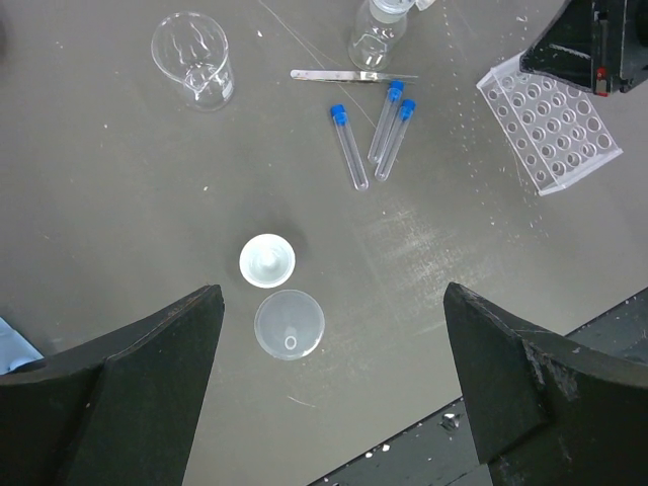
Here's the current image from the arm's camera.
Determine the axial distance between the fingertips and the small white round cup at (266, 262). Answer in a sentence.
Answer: The along-axis distance from the fingertips to the small white round cup at (266, 262) works out to 125mm.
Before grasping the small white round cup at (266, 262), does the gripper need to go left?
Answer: Yes.
